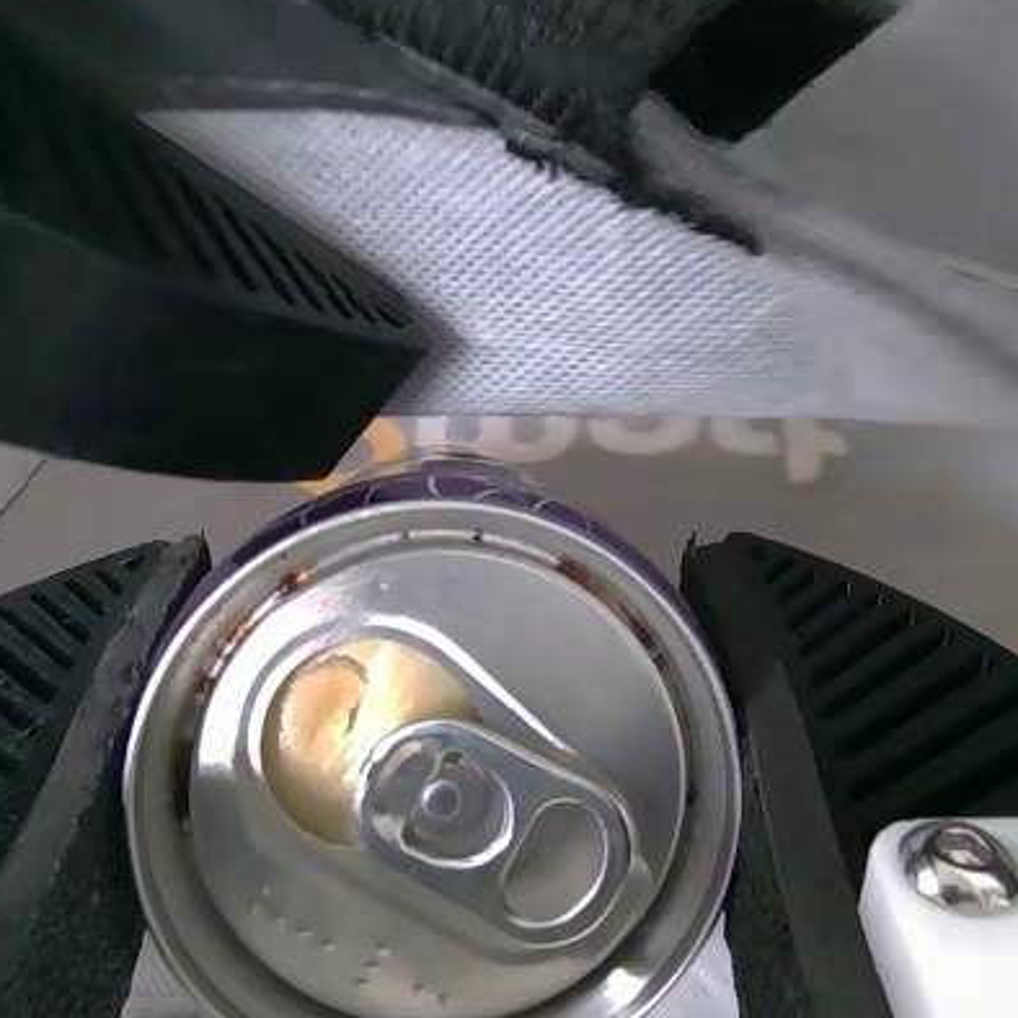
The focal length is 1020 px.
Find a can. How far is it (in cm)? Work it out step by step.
Location: (306, 915)
Opposite edges: (153, 919), (703, 656)
Size in the image = √((703 - 153)² + (919 - 656)²) = 610 px
True size ≈ 5.5 cm
Distance = focal length · true size / size in the image = 1020 · 5.5 / 610 = 9.2 cm
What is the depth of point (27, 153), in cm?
8.9
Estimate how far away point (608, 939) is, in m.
0.09
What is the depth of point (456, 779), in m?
0.09
